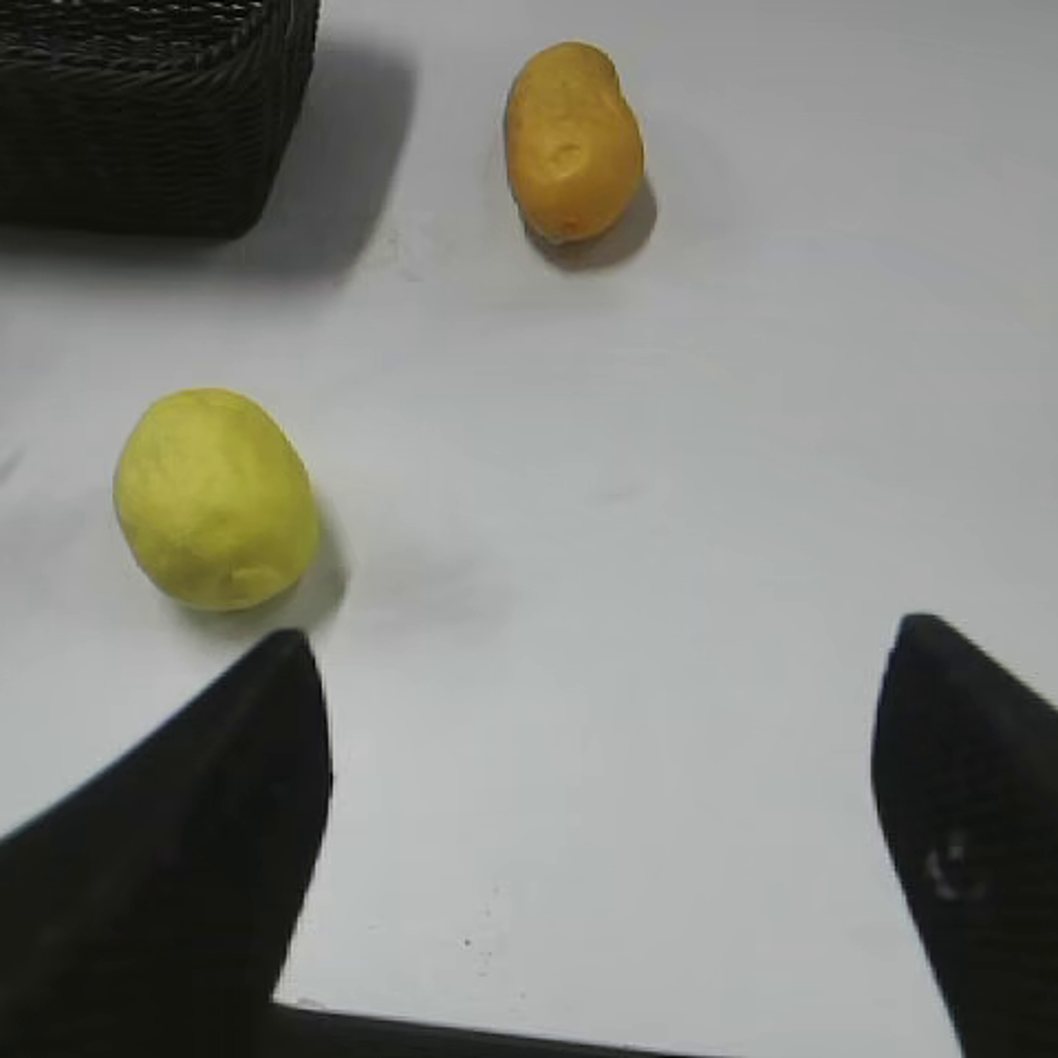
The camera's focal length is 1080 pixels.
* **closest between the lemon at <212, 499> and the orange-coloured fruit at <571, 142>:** lemon
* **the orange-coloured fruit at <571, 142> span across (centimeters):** 6
